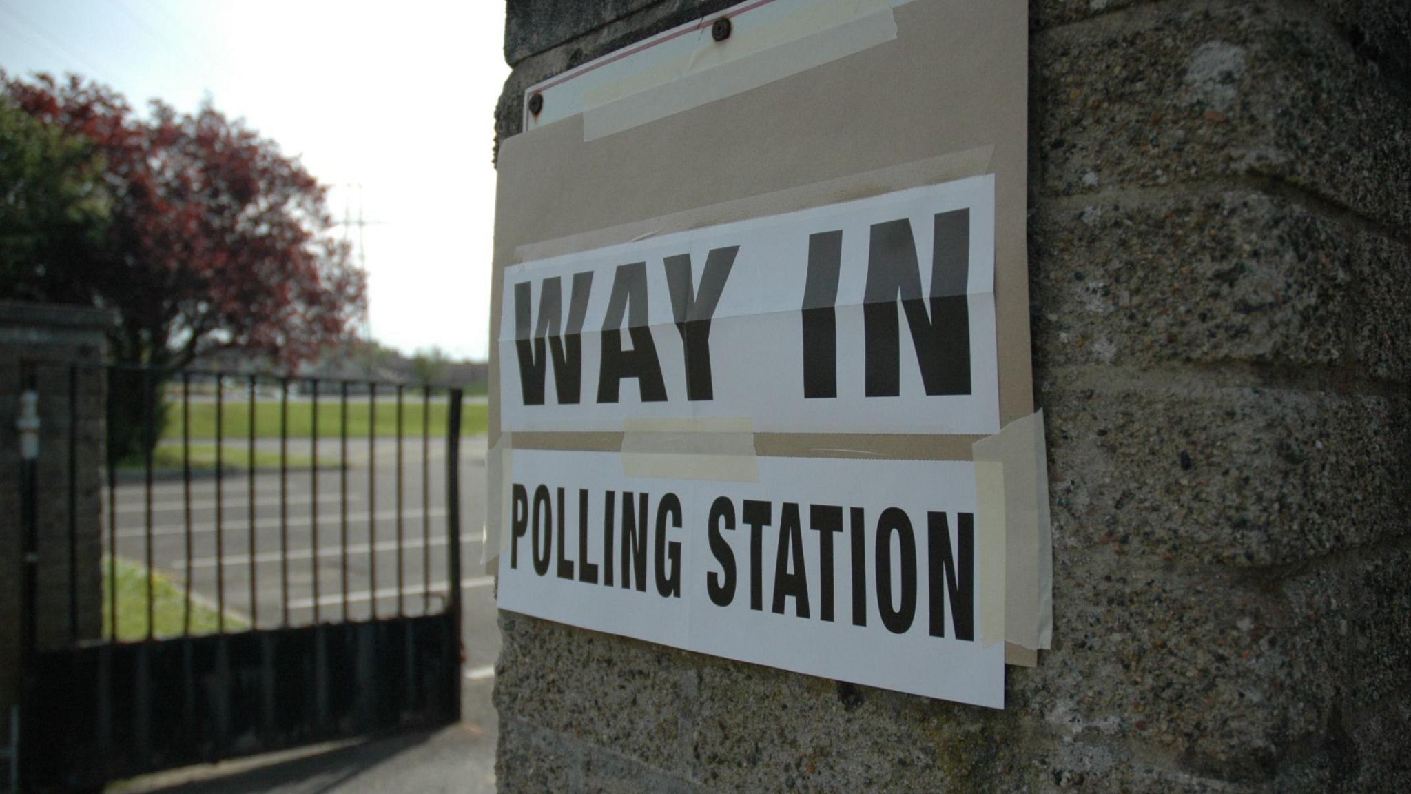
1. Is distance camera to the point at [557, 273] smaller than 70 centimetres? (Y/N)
N
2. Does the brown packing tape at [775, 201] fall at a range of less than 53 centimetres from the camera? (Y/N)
N
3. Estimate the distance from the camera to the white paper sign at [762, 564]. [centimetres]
105 centimetres
